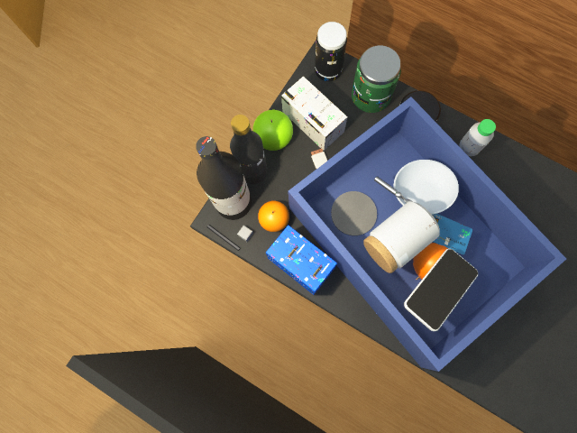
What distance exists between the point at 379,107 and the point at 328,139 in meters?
0.136

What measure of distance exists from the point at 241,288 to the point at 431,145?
1105 millimetres

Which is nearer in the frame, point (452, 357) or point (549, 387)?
point (452, 357)

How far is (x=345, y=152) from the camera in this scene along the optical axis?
891 mm

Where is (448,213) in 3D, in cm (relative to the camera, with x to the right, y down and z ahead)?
(32.6, -0.6, 97.8)

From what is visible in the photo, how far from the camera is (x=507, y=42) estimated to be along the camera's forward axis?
107.4cm

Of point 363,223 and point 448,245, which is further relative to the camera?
point 363,223

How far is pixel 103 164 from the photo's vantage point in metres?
1.996

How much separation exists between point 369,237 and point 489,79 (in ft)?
2.118

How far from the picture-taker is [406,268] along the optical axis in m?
0.952

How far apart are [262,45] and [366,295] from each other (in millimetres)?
1539

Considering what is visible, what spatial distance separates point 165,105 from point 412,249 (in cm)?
153.4

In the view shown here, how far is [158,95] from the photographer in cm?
206.9

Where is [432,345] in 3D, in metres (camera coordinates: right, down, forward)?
(0.274, 0.245, 0.915)

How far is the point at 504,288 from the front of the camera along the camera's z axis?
0.916 metres

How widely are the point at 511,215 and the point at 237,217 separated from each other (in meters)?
0.517

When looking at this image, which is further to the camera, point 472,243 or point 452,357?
point 472,243

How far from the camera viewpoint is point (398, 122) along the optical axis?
957mm

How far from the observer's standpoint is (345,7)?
215.5 centimetres

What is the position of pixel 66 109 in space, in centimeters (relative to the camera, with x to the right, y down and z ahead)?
(-95.5, -45.9, 206.3)

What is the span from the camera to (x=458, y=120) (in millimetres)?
1031
